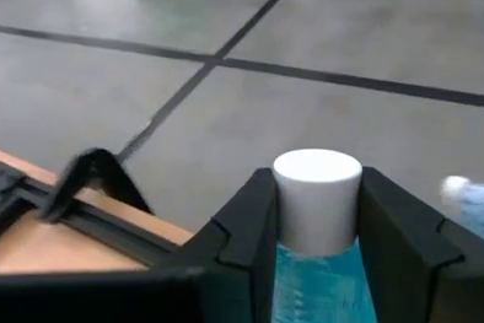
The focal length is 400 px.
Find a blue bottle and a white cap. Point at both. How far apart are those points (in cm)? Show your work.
Blue bottle: at (323, 307), depth: about 10.3 cm
White cap: at (317, 172), depth: about 9.4 cm
Offset across the image: about 3.6 cm
Depth offset = 10.3 - 9.4 = 0.9 cm
Straight-line distance = sqrt(offset across the image^2 + depth offset^2) = sqrt(3.6^2 + 0.9^2) = 3.7 cm
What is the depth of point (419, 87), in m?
1.670
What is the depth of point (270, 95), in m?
1.810
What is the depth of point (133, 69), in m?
2.186
